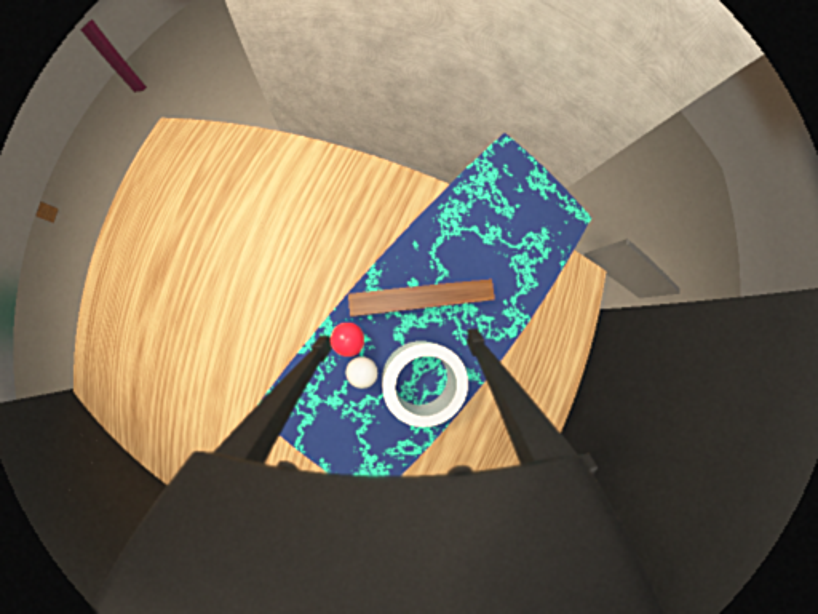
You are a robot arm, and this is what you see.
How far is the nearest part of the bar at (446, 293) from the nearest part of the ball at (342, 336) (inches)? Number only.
0.3
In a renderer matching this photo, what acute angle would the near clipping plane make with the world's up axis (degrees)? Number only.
82
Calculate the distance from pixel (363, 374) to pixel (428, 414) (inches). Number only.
3.7
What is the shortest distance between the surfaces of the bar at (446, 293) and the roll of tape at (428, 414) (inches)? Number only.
1.7
